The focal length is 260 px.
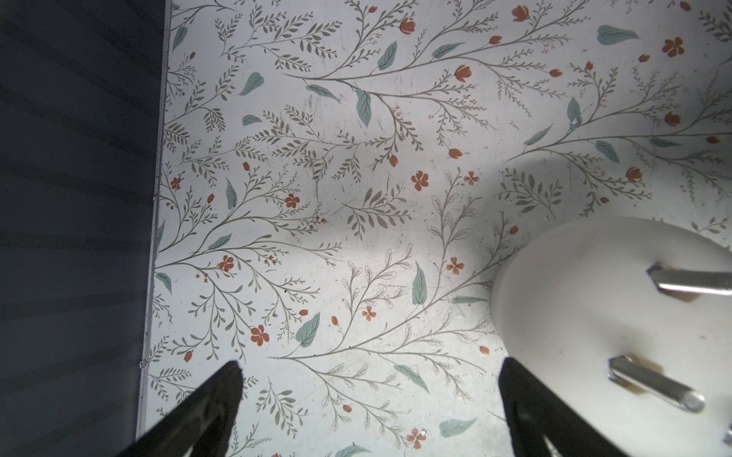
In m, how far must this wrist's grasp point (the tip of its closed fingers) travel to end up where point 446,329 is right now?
0.152

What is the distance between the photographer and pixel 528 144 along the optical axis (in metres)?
0.233

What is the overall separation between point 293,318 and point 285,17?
309mm

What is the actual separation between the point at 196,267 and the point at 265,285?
81mm

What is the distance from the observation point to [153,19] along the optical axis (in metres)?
0.321

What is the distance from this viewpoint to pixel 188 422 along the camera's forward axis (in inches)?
2.67

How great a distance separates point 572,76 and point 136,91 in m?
0.464

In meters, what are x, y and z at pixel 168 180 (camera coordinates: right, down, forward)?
(-0.225, -0.051, 0.291)

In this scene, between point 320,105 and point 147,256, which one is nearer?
point 320,105

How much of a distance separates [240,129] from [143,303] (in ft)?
0.695

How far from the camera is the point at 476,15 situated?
0.833 feet

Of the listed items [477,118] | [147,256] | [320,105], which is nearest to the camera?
[477,118]

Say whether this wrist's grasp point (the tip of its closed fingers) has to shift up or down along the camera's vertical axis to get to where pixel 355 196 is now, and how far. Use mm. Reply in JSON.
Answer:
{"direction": "up", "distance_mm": 80}

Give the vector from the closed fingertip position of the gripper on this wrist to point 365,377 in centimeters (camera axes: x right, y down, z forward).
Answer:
(-0.1, 7.6, 13.7)

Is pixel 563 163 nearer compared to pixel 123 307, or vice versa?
pixel 563 163

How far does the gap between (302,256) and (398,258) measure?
0.309 feet

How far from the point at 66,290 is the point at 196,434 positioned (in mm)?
284

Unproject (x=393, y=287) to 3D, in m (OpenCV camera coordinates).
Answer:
(0.025, 0.052, 0.238)

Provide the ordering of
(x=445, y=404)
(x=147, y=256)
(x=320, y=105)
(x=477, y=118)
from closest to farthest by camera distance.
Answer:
(x=445, y=404), (x=477, y=118), (x=320, y=105), (x=147, y=256)

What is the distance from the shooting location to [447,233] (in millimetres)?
235

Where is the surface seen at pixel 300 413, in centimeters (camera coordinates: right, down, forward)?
(-6.1, 16.1, 23.8)

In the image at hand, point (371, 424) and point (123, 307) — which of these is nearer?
point (371, 424)

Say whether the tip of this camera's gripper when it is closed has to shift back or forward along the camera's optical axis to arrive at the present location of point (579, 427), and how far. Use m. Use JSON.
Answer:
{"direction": "back", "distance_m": 0.031}

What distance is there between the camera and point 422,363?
0.226m

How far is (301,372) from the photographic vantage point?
242 millimetres

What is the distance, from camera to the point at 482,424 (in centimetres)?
21.3

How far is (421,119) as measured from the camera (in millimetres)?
251
